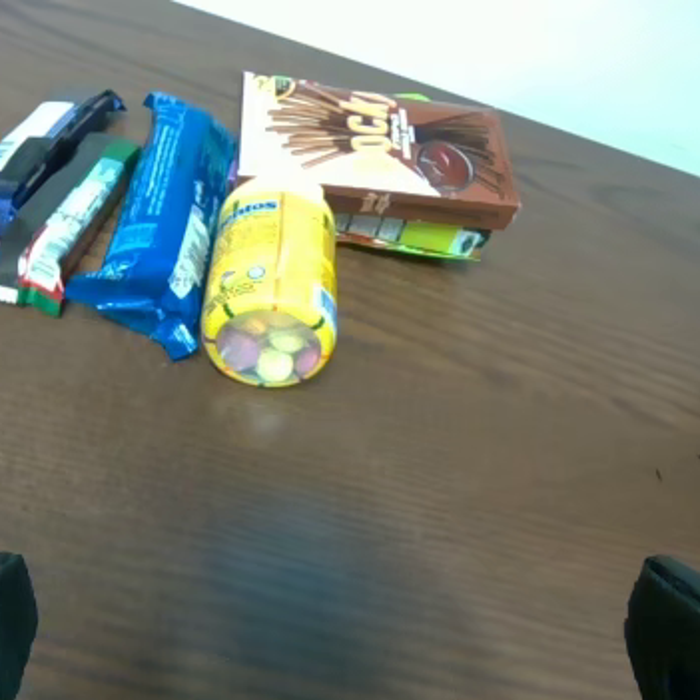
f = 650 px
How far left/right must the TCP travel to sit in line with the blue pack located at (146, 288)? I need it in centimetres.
7.2 cm left.
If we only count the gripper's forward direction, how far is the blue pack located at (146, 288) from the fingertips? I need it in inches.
About 6.9 in.
